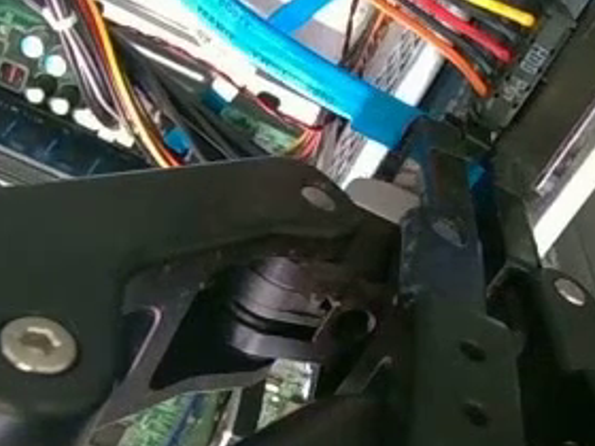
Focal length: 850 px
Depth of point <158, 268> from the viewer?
Around 8.8 cm
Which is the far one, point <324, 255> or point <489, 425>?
Point <324, 255>
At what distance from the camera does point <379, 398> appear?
Around 8.6 cm
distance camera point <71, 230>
Around 8.6 cm
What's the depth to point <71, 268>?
Around 8.1 cm
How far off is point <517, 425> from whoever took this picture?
Around 8.0 cm
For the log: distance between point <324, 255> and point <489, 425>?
Around 3.7 cm
